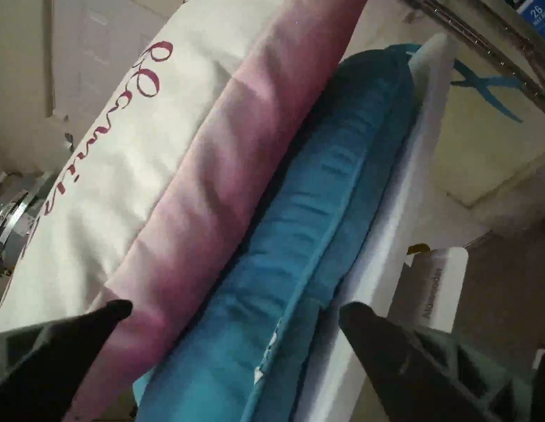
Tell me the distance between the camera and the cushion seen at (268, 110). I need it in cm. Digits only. 20.6
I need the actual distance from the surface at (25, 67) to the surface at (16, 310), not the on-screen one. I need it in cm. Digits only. 186.7
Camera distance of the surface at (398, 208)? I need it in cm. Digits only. 26.7
